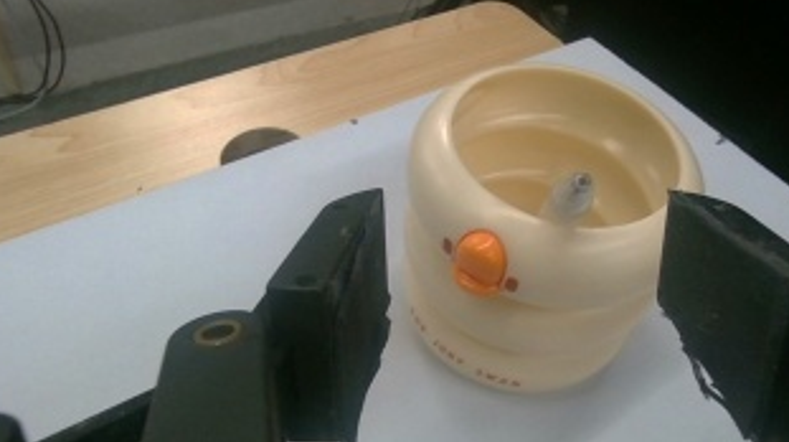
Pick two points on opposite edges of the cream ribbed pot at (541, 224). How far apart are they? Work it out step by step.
Actual span ≈ 12.5 cm
Edges: (468, 377), (592, 74)
Span in pixels = √((592 − 468)² + (377 − 74)²) = 327 px
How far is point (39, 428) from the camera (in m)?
0.199
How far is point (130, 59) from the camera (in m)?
1.441
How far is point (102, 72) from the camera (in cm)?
139.9
